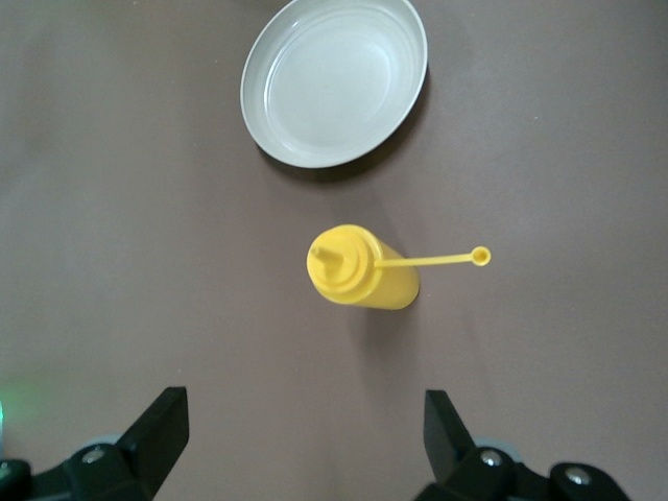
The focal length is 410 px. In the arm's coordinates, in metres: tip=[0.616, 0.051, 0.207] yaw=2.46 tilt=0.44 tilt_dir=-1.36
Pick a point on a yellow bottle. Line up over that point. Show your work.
Yellow bottle: at (347, 255)
Where the gripper would land: (405, 352)
Gap right in the picture ≈ -0.003 m
Gap up in the picture ≈ 0.067 m
Picture right, in the arm's axes = (cos(yaw), sin(yaw)) = (cos(2.46), sin(2.46)) = (-0.777, 0.630)
Picture up, in the arm's axes = (-sin(yaw), cos(yaw)) = (-0.630, -0.777)
Move = gap right × picture right + gap up × picture up = -0.003 × (-0.777, 0.630) + 0.067 × (-0.630, -0.777) = (-0.040, -0.054) m
New position = tip + move = (0.616, 0.051) + (-0.040, -0.054) = (0.576, -0.003) m
Length of the move = √((-0.040)² + (-0.054)²) = 0.067 m
Lined up to begin with (within 0.02 m)? 0.067 ≥ 0.02, so no
